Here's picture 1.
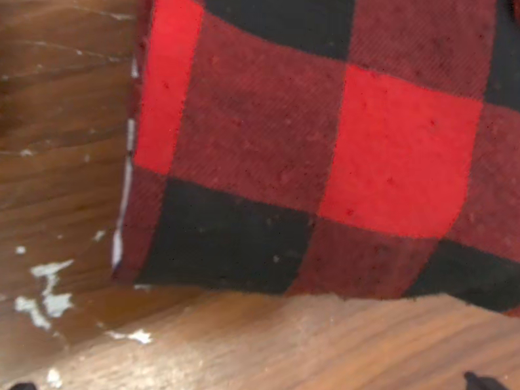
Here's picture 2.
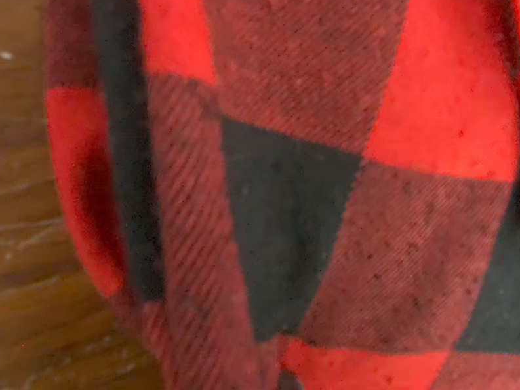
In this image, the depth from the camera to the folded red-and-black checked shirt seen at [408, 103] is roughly 9 cm.
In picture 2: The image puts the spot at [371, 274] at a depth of 10 cm.
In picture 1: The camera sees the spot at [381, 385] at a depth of 17 cm.
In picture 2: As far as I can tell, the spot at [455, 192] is 10 cm from the camera.
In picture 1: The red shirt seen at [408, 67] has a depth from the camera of 13 cm.
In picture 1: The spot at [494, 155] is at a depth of 14 cm.
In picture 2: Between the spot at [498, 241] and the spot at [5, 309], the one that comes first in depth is the spot at [5, 309].
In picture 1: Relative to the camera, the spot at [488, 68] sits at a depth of 14 cm.
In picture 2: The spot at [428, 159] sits 10 cm from the camera.
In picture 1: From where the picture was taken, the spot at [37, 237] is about 13 cm away.
